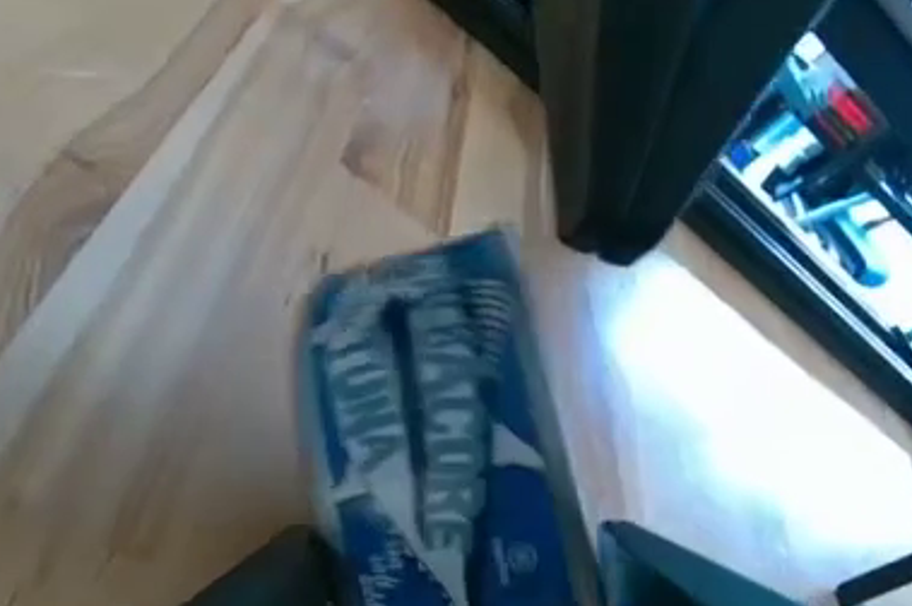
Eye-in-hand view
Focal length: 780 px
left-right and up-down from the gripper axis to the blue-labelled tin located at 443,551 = 0.2 inches to the left, 0.4 inches up
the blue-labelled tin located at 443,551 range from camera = 3.5 inches
